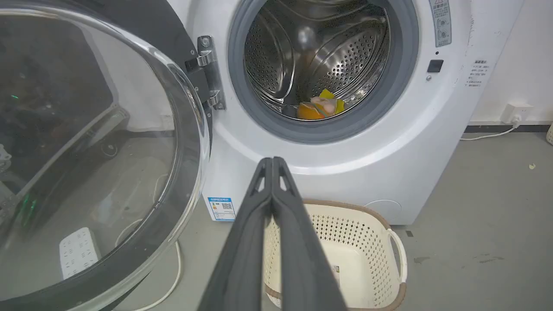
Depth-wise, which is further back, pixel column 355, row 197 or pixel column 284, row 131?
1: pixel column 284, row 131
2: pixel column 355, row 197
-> 2
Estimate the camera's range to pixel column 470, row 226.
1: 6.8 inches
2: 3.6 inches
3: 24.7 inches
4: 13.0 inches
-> 3
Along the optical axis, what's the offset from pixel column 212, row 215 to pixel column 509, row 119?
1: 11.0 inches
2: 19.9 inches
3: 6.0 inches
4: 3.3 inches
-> 1
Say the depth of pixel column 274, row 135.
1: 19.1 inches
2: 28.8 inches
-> 1
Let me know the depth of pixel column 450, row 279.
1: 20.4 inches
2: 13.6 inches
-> 1
